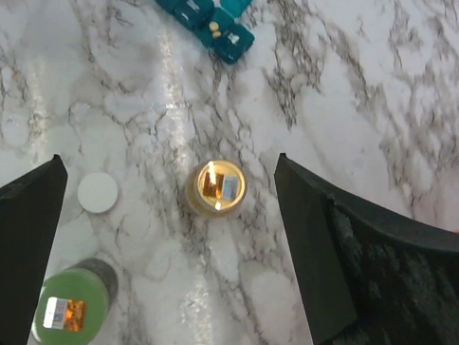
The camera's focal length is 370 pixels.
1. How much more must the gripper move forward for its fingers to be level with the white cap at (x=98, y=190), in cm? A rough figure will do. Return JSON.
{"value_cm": 10}
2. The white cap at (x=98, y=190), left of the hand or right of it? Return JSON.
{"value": "left"}
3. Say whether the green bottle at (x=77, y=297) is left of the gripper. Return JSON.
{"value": true}
